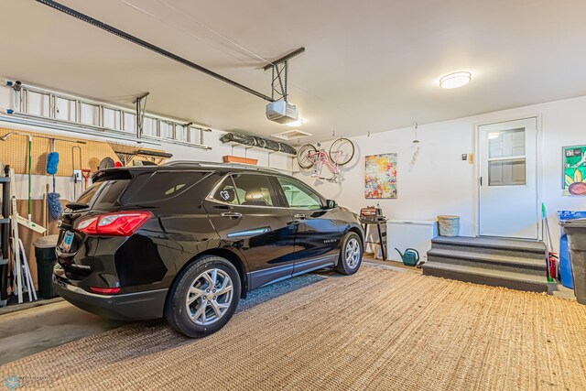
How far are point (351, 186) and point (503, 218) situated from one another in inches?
123

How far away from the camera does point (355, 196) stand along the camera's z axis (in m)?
6.68

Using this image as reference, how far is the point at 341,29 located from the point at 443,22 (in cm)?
88

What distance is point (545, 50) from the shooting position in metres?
2.78

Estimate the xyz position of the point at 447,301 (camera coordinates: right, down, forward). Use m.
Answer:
(1.77, 1.22, 3.04)

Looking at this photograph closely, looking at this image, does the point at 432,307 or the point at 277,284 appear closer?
the point at 432,307

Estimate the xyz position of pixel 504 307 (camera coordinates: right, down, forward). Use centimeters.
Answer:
(231, 122, 288)

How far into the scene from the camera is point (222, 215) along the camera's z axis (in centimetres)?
237

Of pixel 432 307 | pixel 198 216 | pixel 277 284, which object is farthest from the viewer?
pixel 277 284

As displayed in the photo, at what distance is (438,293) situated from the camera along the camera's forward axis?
3307 mm

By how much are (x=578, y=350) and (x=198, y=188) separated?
3.28 meters

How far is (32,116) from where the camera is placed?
3.48 metres

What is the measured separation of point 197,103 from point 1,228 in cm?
284

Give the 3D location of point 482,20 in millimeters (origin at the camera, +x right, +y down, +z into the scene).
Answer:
(1643, -1519, 2297)

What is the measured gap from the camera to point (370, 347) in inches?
80.4

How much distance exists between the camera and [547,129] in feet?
14.3

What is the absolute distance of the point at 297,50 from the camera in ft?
9.03

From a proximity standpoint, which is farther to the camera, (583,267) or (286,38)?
(583,267)

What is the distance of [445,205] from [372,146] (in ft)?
6.83

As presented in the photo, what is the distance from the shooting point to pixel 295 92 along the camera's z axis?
382 cm

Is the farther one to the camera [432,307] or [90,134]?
[90,134]

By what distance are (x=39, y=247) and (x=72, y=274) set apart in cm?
178

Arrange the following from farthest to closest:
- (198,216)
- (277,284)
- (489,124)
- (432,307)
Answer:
(489,124)
(277,284)
(432,307)
(198,216)
